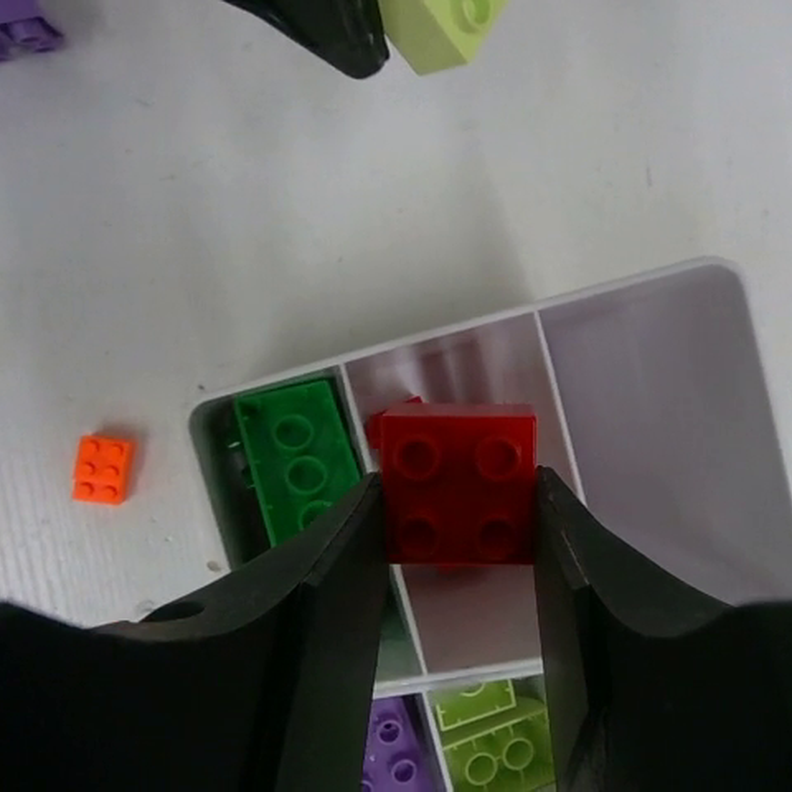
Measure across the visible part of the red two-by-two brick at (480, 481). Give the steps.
Real size ≈ 3.1 cm
Endpoints: (381, 481), (535, 481)
Size in the image = 535 - 381 = 154 px
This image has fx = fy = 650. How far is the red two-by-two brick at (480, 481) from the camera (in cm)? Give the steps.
Distance from the camera = focal length * real size / size in the image = 650 * 3.1 / 154 = 13.1 cm
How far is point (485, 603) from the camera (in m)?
0.22
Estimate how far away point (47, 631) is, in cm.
3.8
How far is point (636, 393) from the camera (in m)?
0.22
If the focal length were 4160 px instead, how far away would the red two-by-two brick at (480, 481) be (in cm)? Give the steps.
Distance from the camera = focal length * real size / size in the image = 4160 * 3.1 / 154 = 83.7 cm
